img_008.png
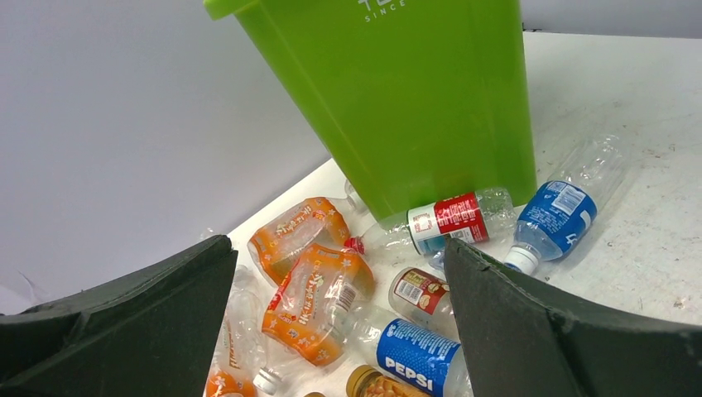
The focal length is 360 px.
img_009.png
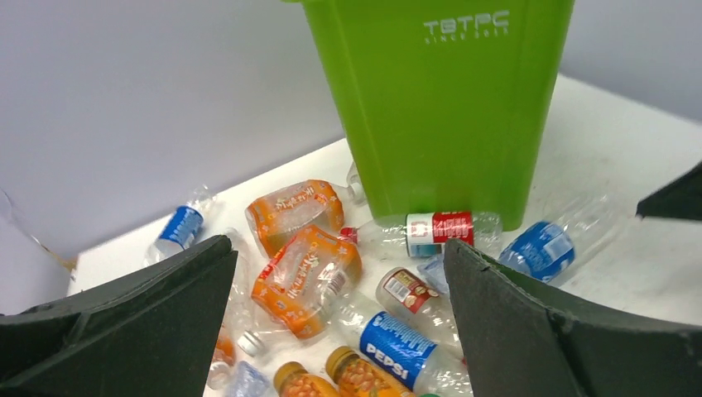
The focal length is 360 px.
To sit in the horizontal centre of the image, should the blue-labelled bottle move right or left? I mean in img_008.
left

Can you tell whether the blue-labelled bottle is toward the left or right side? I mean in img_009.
left

